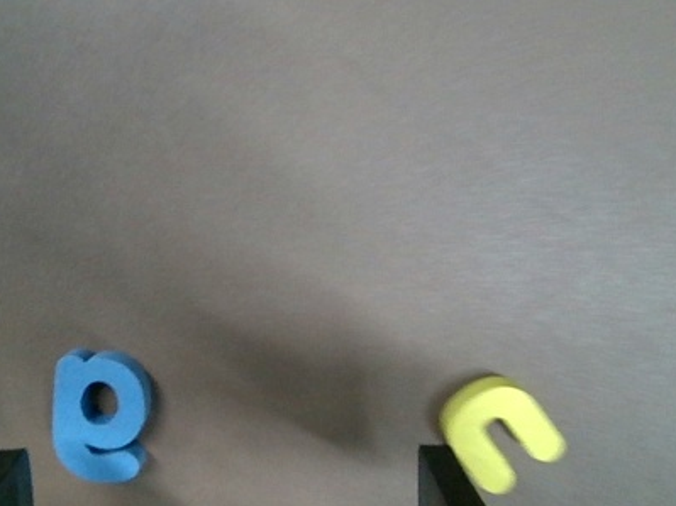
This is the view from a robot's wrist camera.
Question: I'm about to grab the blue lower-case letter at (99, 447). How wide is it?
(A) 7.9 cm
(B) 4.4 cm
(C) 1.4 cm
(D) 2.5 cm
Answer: D

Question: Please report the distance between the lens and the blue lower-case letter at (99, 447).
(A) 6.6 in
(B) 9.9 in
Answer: A

